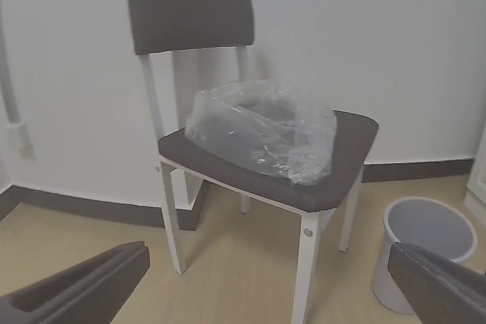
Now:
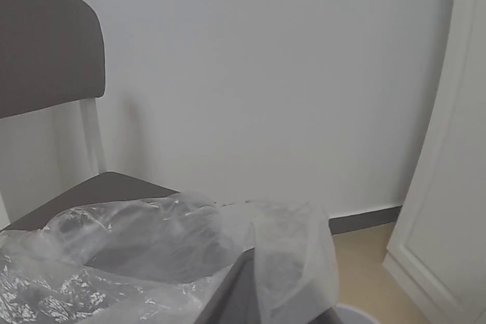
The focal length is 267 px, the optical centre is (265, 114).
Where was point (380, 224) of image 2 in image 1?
[460, 173]
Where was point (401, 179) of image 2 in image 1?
[480, 130]
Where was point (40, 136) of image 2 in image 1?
[193, 79]
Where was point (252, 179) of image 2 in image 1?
hidden
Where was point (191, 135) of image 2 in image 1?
[307, 81]
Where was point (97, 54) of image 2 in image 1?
[250, 12]
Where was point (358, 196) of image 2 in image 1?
[441, 143]
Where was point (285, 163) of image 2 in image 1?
[379, 106]
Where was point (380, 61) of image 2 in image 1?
[455, 21]
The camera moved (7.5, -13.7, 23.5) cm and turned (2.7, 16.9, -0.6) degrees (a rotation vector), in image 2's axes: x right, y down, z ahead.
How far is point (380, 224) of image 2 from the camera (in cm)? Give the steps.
Match in image 1: (460, 173)
Lens distortion: too large to triangulate
Depth by eye: about 110.3 cm
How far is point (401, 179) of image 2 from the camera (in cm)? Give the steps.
Match in image 1: (480, 130)
Lens distortion: too large to triangulate
Depth by eye: about 105.5 cm
